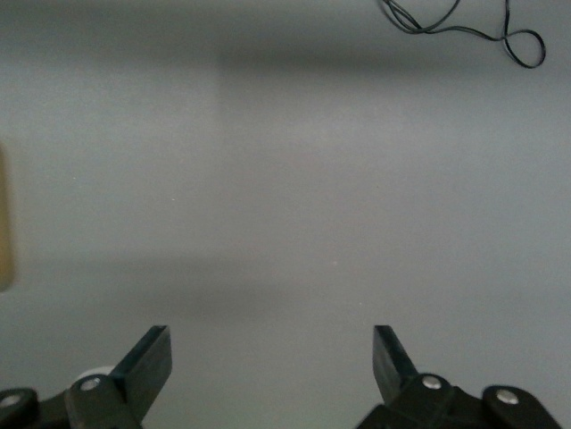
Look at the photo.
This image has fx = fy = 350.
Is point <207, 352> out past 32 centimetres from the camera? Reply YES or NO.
YES.
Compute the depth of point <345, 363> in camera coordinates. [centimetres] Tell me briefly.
Roughly 62.1 centimetres.
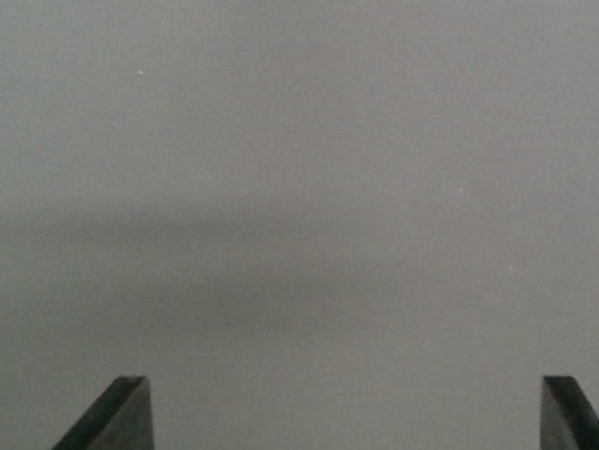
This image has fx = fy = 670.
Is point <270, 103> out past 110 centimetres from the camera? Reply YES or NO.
NO.
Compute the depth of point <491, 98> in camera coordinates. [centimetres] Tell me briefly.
Roughly 55.1 centimetres.
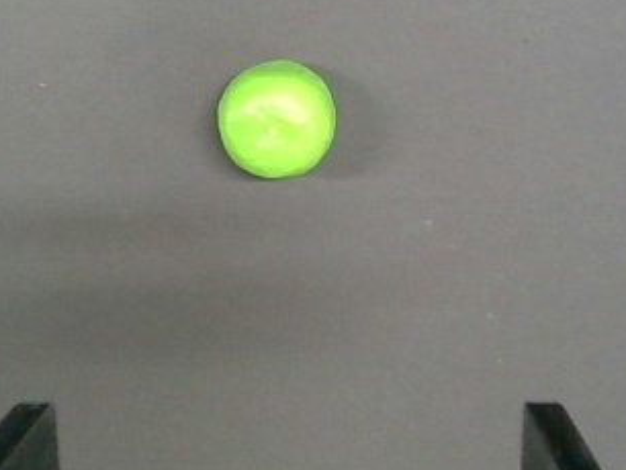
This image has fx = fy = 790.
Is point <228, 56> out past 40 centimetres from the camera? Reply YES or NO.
YES.
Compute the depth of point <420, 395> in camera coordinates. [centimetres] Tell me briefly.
Roughly 62.1 centimetres.
